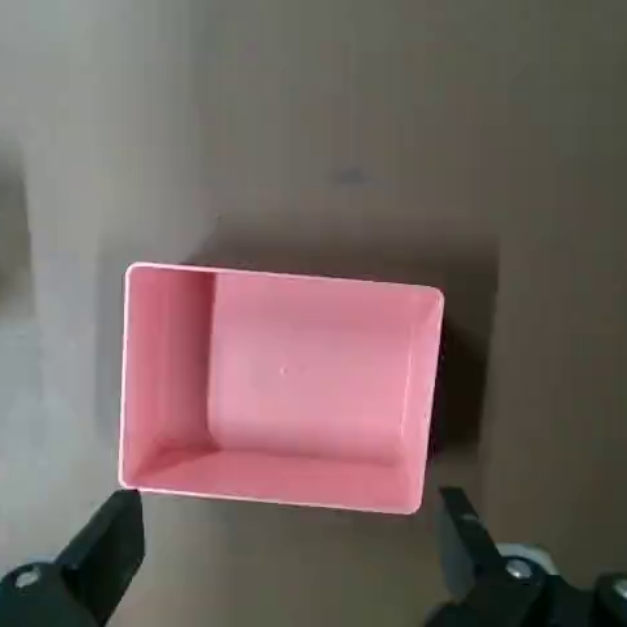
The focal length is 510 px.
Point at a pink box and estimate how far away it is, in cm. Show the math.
Pixel: (280, 387)
Endpoints: (266, 501), (286, 274)
Size in pixels = √((286 − 266)² + (501 − 274)²) = 228 px
Actual size ≈ 25.7 cm
Depth = focal length × actual size ÷ size in pixels = 510 × 25.7 ÷ 228 = 57.5 cm
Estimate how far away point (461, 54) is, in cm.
57.5
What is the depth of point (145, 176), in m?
0.60
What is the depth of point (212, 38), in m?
0.58
